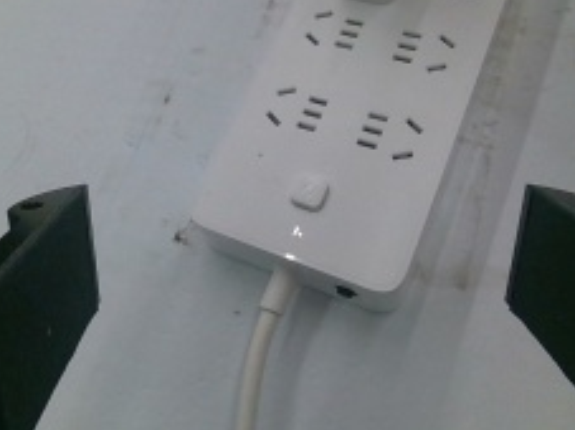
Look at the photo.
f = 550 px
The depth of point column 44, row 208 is 3.6 inches.
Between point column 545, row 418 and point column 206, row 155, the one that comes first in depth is point column 545, row 418.
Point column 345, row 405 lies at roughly 8.1 inches from the camera.
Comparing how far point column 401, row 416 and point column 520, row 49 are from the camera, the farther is point column 520, row 49.
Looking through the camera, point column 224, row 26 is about 11.2 inches away.
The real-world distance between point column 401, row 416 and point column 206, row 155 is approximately 5.5 inches.
